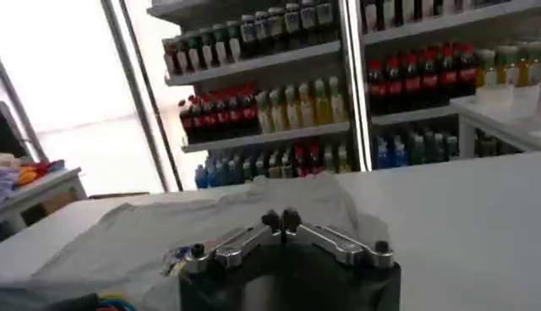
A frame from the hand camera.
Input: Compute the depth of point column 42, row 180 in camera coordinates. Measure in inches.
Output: ~46.5 in
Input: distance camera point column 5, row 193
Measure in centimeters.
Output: ~100.9 cm
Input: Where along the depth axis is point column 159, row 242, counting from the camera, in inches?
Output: ~19.5 in
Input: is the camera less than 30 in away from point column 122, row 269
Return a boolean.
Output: true
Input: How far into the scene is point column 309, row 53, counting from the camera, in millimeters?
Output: ~1258 mm
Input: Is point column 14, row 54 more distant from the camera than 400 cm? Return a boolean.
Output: false
